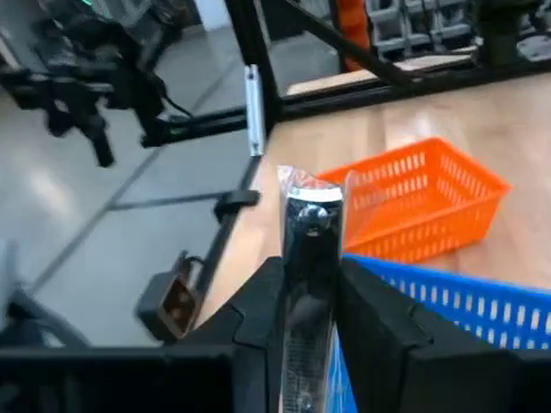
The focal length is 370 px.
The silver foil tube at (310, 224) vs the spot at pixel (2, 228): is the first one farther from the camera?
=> no
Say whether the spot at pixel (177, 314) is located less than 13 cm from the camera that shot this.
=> no
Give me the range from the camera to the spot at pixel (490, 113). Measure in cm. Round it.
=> 50
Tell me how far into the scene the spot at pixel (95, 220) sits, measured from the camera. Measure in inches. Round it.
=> 90
